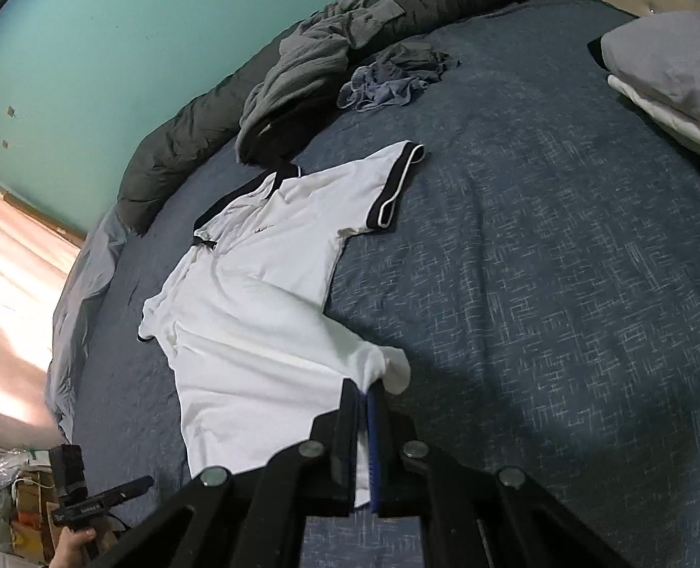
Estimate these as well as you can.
Tell which is farther away: the spot at pixel [301, 144] or the spot at pixel [450, 130].
Answer: The spot at pixel [301, 144]
Which sits closer to the camera, the spot at pixel [434, 182] or the spot at pixel [262, 263], in this frame?
Answer: The spot at pixel [434, 182]
How far are the spot at pixel [450, 130] and the spot at pixel [301, 144] from each other? (in centimeters) A rough figure will do. Don't use digits.
Answer: Thirty-one centimetres
Give me the depth of the spot at pixel [146, 149]. (in centimeters) A rough figure will do. Don't use digits.
Answer: Ninety-two centimetres
